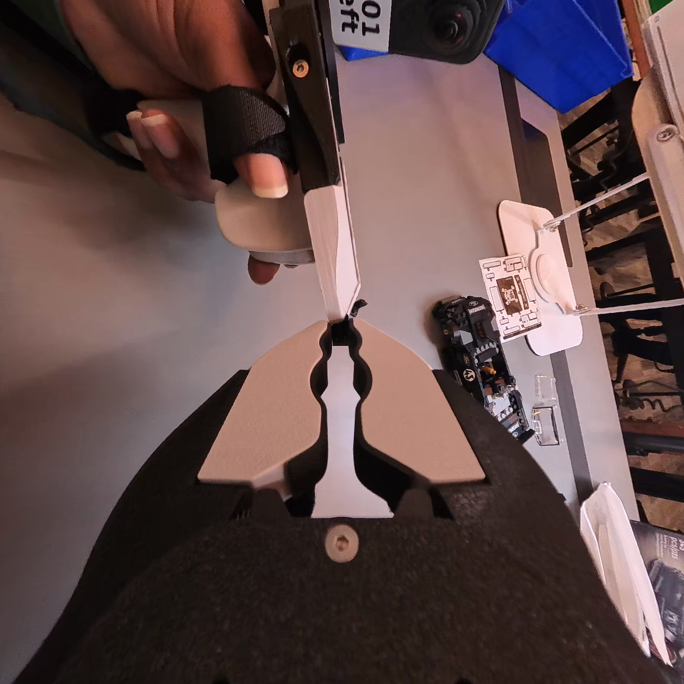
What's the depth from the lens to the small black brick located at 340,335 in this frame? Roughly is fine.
5in.
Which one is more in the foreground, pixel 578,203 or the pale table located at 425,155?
The pale table located at 425,155.
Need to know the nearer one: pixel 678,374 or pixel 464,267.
Pixel 464,267.
